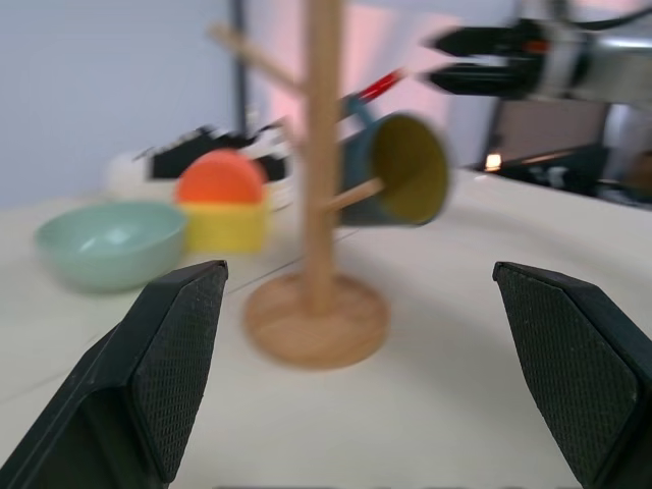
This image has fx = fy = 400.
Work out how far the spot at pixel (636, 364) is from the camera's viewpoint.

It's roughly 60 mm from the lens.

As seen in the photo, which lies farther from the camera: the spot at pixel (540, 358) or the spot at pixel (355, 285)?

That would be the spot at pixel (355, 285).

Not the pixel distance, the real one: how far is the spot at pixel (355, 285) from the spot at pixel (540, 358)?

roughly 300 mm

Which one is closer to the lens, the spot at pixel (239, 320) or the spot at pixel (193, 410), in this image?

The spot at pixel (193, 410) is closer to the camera.

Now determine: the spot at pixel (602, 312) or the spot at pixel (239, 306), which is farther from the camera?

Probably the spot at pixel (239, 306).

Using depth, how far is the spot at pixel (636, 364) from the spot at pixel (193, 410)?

Somewhere around 76 mm.

